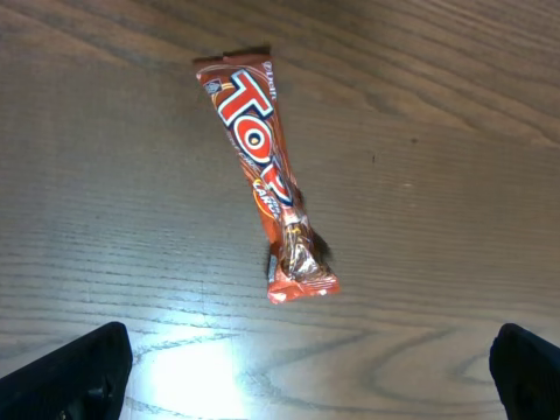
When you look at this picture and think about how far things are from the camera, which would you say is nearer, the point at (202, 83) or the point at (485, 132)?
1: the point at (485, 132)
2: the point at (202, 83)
2
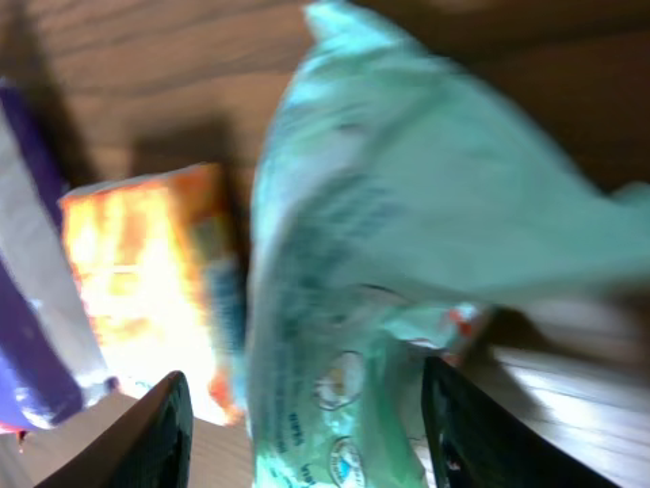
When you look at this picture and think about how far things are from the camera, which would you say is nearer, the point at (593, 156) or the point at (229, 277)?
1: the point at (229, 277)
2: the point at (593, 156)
2
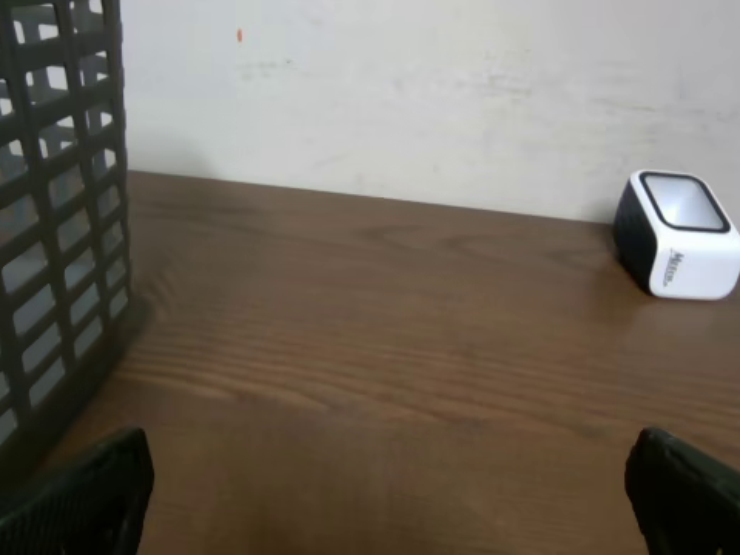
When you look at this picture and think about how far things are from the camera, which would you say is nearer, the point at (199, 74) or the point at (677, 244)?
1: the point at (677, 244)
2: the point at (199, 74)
1
